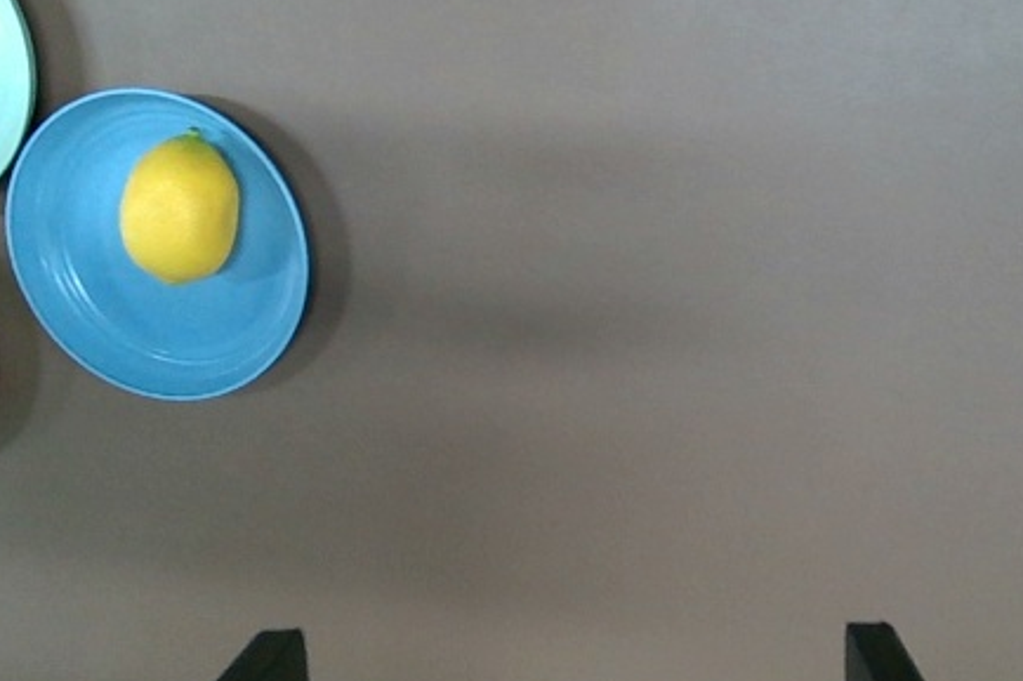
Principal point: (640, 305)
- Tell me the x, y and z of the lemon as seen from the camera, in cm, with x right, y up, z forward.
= [-26.2, 5.6, 51.6]
